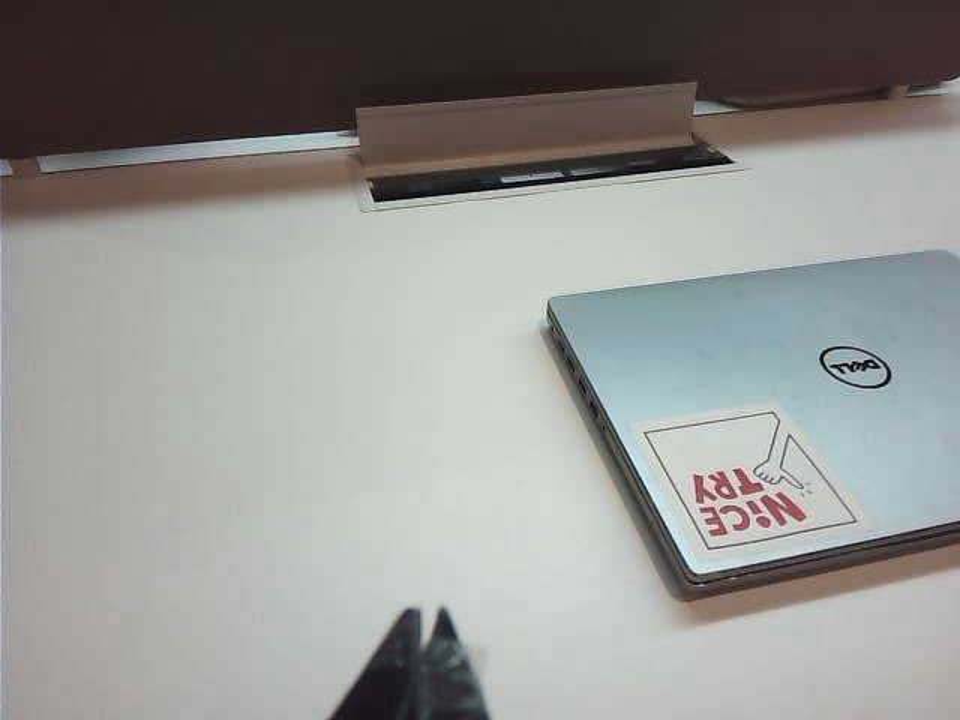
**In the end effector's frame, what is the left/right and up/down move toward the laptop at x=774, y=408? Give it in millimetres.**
right by 165 / down by 130

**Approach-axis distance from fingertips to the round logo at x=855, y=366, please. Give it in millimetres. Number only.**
300

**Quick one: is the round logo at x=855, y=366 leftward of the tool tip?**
no

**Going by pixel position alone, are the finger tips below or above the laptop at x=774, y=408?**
below

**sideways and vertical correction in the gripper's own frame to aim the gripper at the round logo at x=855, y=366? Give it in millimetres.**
right by 226 / down by 124

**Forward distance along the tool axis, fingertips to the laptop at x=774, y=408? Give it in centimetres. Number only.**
26.1

